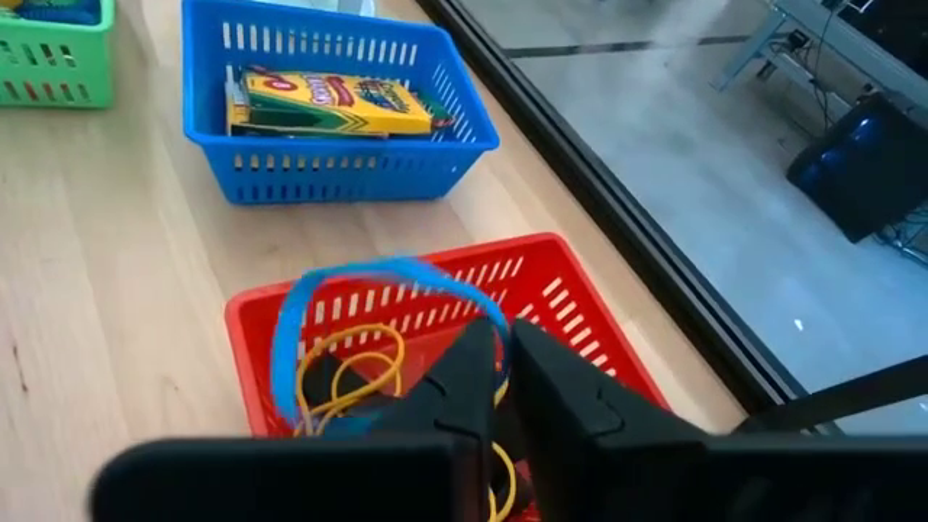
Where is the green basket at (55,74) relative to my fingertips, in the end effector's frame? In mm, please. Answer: Left: 211 millimeters; up: 59 millimeters; forward: 151 millimeters.
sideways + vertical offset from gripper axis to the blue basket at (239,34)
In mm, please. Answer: Left: 140 millimeters; up: 82 millimeters.
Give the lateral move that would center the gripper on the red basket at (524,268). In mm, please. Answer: Right: 21 millimeters.
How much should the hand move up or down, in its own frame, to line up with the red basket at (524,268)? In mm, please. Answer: Down: 33 millimeters.
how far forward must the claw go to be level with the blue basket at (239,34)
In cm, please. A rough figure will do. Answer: 20 centimeters.
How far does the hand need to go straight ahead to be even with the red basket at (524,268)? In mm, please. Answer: 125 millimeters.
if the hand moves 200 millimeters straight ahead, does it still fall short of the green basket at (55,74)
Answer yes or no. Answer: No.
